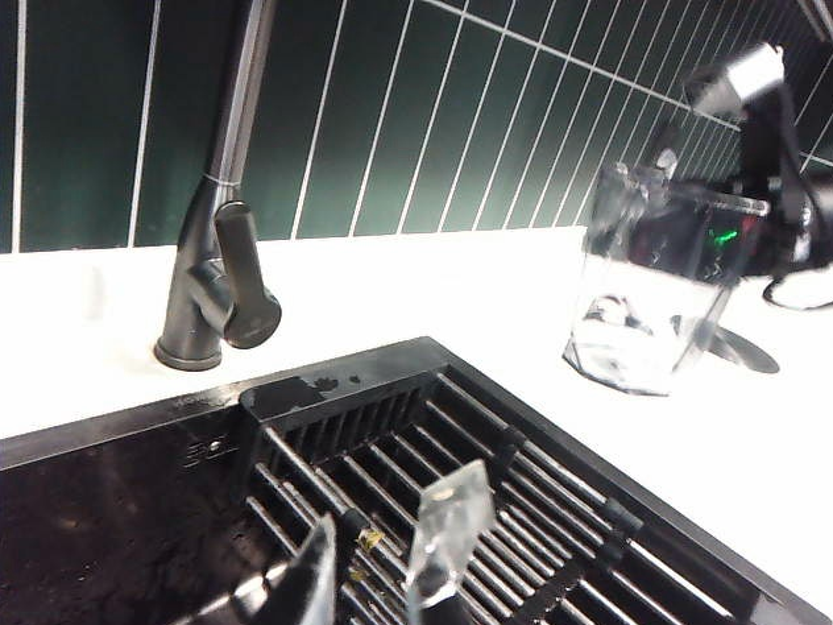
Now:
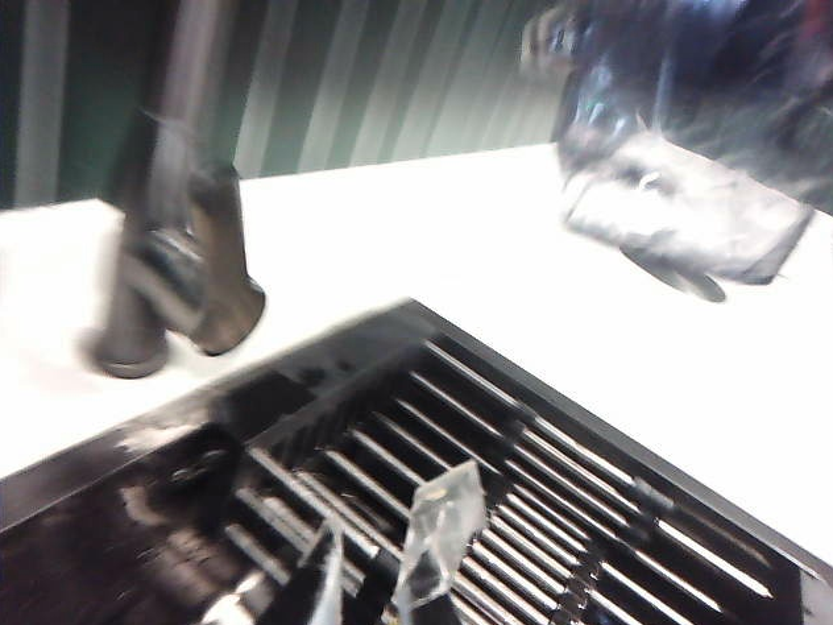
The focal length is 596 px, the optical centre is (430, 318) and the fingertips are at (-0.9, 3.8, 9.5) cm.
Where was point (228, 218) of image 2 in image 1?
[243, 241]
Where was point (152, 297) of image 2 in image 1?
[201, 305]
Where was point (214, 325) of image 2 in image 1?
[237, 324]
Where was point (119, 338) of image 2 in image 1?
[179, 339]
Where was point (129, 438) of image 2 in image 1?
[173, 407]
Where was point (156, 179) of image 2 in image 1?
[211, 223]
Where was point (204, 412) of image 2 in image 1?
[233, 396]
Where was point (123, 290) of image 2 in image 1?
[186, 303]
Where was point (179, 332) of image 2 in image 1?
[220, 335]
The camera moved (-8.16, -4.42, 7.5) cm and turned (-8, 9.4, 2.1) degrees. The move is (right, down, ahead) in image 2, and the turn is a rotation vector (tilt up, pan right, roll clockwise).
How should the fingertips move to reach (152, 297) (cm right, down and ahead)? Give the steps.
In image 1: (201, 305)
Lens distortion: small
With the camera's turn undone = (201, 305) rotated by (8, -9.4, -2.1) degrees = (74, 227)
Parallax in x = 74 - 152 = -78 px
Pixels from centre = 74 - 430 = -356 px
Depth = (focal length · move right - pixels from centre · move ahead) / parallax = (596 · (-8.16) - (-356) · 7.5) / (-78) = (-4863.36 - (-2670)) / (-78) = -2193.36 / (-78) = 28.1 cm
Right of the camera = (x - centre x) · depth / focal length = (152 - 430) · 28.1 / 596 = -13.1 cm
Down from the camera = (y - centre y) · depth / focal length = (297 - 318) · 28.1 / 596 = -1.0 cm
Offset = (right, down, depth) - fingertips = (-13.1, -1.0, 28.1) - (-0.9, 3.8, 9.5) = (-12.2, -4.8, 18.6) cm
Between the fingers? no
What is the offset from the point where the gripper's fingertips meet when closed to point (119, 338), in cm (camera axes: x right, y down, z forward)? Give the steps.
In image 1: (179, 339)
Lens distortion: small
With the camera's turn undone = (179, 339) rotated by (8, -9.4, -2.1) degrees = (52, 266)
Parallax in y = 266 - 338 = -72 px
Pixels from centre = 266 - 318 = -52 px
Depth = (focal length · move down - pixels from centre · move ahead) / parallax = (596 · (-4.42) - (-52) · 7.5) / (-72) = (-2634.32 - (-390)) / (-72) = -2244.32 / (-72) = 31.2 cm
Right of the camera = (x - centre x) · depth / focal length = (119 - 430) · 31.2 / 596 = -16.3 cm
Down from the camera = (y - centre y) · depth / focal length = (338 - 318) · 31.2 / 596 = 1.0 cm
Offset = (right, down, depth) - fingertips = (-16.3, 1.0, 31.2) - (-0.9, 3.8, 9.5) = (-15.4, -2.8, 21.7) cm
Between the fingers? no
